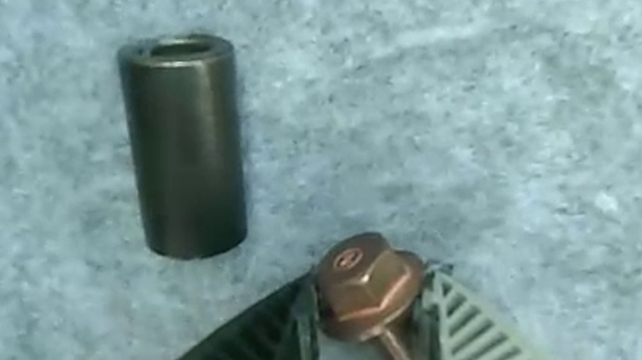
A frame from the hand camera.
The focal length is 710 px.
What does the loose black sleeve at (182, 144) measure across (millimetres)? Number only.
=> 18
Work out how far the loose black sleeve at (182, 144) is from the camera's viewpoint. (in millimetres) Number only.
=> 110
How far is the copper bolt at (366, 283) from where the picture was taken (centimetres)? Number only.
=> 11.5
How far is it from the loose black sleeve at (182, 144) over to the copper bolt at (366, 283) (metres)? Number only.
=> 0.036
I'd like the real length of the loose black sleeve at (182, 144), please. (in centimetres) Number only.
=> 3.6
